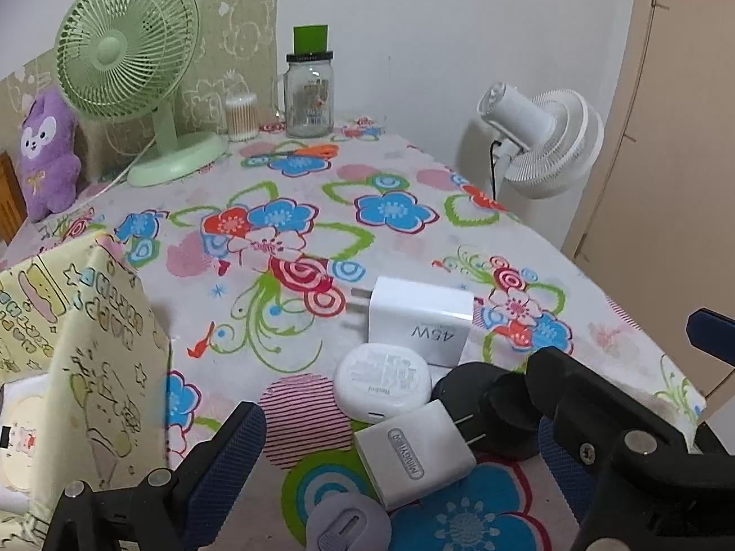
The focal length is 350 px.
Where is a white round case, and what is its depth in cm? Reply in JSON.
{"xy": [382, 377], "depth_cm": 17.9}
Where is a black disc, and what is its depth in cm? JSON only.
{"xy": [481, 417], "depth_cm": 17.2}
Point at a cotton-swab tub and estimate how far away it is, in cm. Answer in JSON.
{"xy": [242, 116], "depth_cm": 45.5}
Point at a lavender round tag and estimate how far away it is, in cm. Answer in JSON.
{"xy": [349, 535], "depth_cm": 12.9}
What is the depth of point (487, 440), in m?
0.165
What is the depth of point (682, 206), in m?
0.764
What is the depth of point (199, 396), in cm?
17.8
